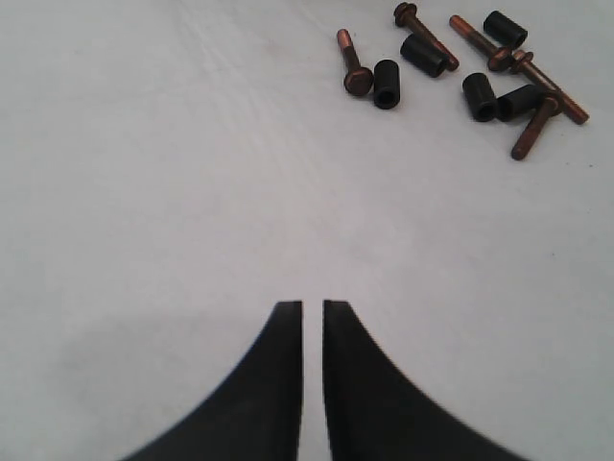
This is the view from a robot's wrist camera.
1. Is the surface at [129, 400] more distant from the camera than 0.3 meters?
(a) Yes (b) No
b
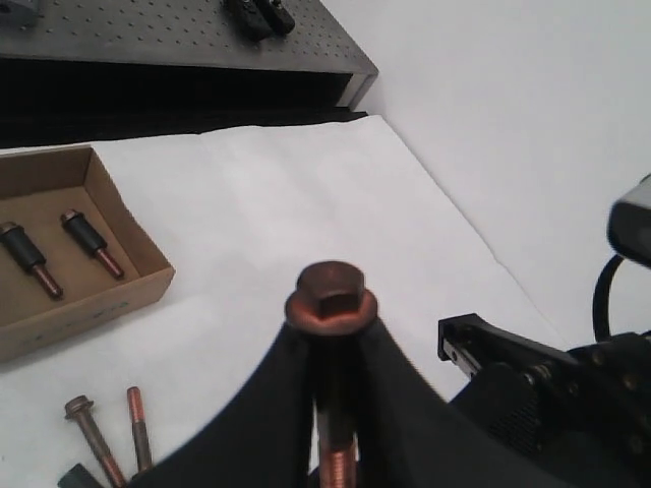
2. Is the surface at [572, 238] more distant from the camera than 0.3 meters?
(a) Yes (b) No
a
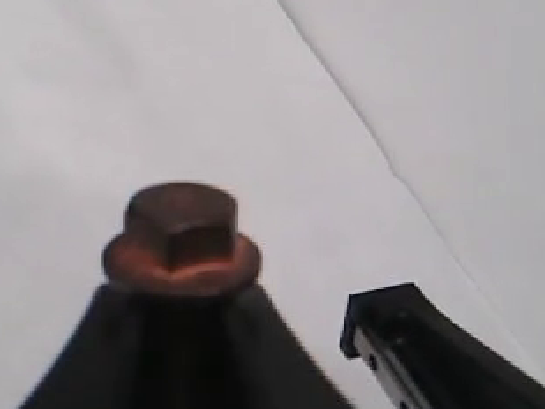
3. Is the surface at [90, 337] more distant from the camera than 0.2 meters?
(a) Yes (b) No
b
